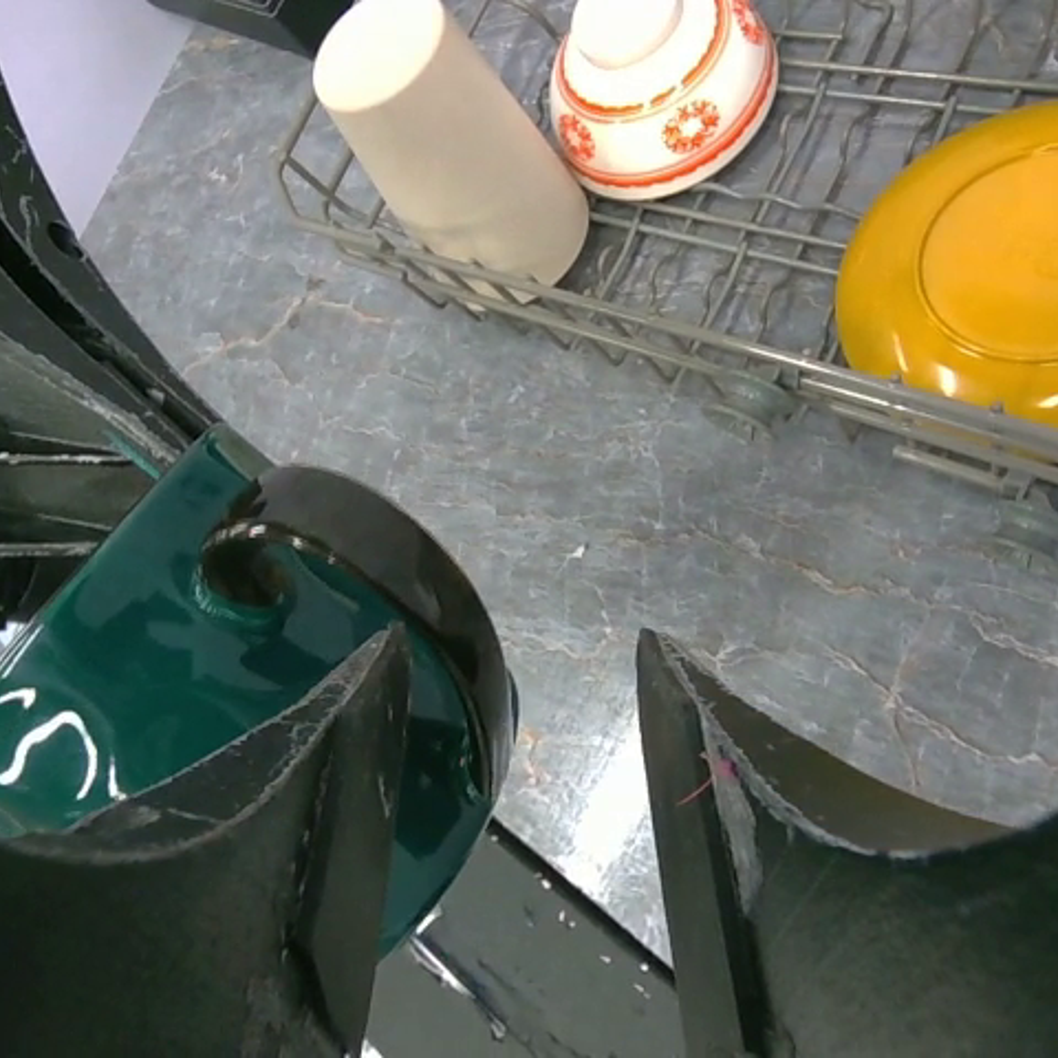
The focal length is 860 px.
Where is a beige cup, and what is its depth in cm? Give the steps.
Position in the image: (446, 144)
Edge pixels: (384, 197), (512, 100)
Apparent size = sqrt((512 - 384)**2 + (197 - 100)**2) = 161 px
Actual size ~ 6.8 cm
Depth = focal length * actual size / apparent size = 860 * 6.8 / 161 = 36.3 cm
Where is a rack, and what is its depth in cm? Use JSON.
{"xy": [706, 285], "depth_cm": 40.7}
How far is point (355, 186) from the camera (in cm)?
54.5
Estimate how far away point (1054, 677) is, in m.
0.305
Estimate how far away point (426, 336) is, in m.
0.486
